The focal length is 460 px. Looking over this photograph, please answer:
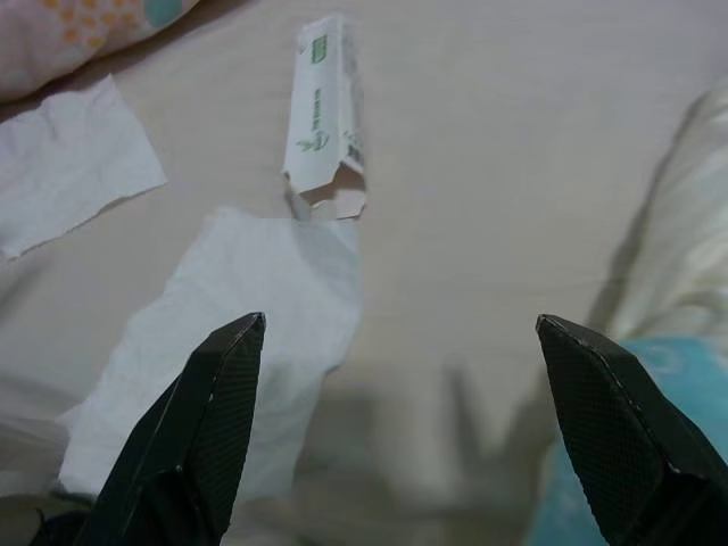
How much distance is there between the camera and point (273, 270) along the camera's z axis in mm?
233

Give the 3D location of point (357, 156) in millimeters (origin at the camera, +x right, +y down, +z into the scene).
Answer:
(-5, -61, 249)

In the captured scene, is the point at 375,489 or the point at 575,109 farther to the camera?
the point at 575,109

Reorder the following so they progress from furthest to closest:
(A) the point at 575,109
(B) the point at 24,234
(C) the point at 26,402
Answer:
1. (A) the point at 575,109
2. (B) the point at 24,234
3. (C) the point at 26,402

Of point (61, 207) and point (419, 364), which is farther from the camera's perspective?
point (61, 207)

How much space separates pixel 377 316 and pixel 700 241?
136 millimetres

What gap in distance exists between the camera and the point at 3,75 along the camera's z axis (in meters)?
0.281

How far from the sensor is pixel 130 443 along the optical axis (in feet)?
0.232

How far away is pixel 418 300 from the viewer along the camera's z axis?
0.729ft

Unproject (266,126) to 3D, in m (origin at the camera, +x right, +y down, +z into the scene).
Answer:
(-0.063, -0.090, 0.291)

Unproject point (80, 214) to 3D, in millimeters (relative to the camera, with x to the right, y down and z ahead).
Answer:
(-164, -32, 263)

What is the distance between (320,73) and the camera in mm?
277

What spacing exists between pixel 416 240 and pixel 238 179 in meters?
0.112

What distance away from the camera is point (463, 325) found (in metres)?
0.214

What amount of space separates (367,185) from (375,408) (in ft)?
0.407

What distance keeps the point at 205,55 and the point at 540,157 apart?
9.49 inches

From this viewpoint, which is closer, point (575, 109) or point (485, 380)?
point (485, 380)

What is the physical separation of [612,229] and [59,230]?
0.303 meters

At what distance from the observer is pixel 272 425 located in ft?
0.630

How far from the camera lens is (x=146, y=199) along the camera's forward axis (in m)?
0.266

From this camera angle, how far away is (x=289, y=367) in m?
0.204

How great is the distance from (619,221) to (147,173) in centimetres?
26.9

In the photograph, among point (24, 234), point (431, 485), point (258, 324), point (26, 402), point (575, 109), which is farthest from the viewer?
point (575, 109)
